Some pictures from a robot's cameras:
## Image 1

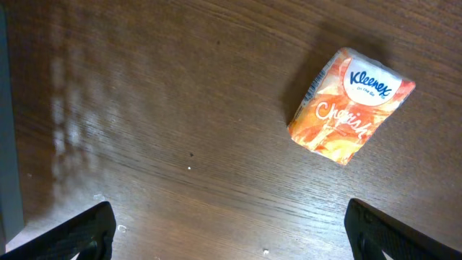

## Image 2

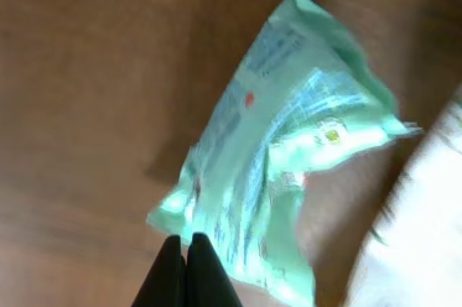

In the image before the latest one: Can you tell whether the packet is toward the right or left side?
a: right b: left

a: right

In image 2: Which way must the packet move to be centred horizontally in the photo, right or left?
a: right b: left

b: left

